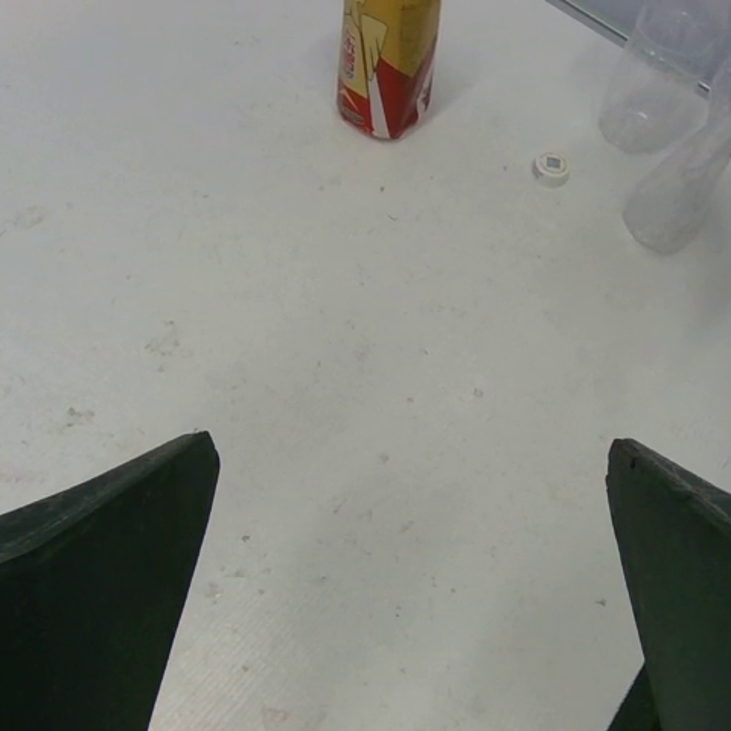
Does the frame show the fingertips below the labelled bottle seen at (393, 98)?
yes
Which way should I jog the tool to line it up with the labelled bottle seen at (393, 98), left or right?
left
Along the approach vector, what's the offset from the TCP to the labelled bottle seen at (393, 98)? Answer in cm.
40 cm
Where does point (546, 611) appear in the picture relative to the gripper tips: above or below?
below
